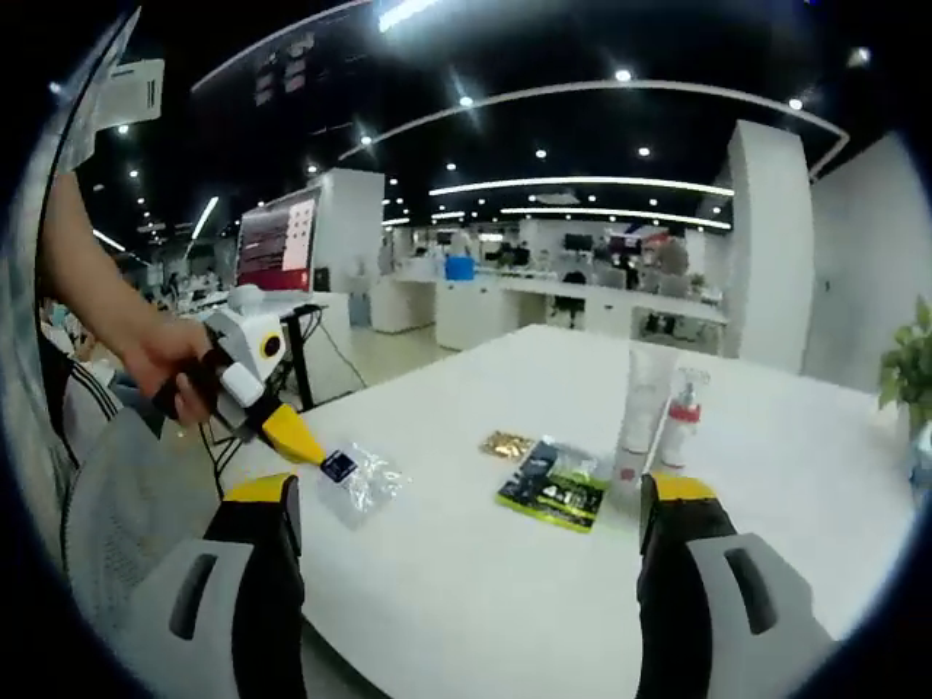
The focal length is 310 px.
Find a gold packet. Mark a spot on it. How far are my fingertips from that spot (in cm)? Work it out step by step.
Where the fingertips would meet: at (495, 469), depth ~ 12.8 cm
Gold packet: at (507, 446), depth ~ 43.9 cm
Ahead = object depth - fingertip depth = 43.9 - 12.8 = 31.1 cm
Right of the fingertips ~ 4.5 cm
Down from the fingertips ~ 9.7 cm
Distance = sqrt(ahead**2 + right**2 + down**2) = sqrt(31.1**2 + 4.5**2 + 9.7**2) = 32.9 cm
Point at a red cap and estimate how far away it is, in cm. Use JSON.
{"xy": [679, 414], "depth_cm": 26.1}
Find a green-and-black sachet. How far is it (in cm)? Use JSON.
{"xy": [554, 484], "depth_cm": 34.9}
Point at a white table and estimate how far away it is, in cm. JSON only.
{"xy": [437, 583], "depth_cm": 21.6}
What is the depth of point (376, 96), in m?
2.472
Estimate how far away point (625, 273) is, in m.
3.883
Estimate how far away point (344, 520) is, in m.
0.280
